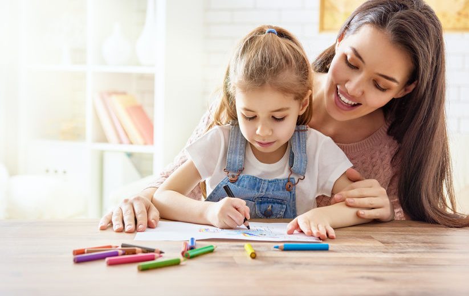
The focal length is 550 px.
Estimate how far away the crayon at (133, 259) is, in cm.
99.0
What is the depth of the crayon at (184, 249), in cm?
106.4
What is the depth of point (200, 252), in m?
1.047
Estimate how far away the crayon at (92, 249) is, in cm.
103.4
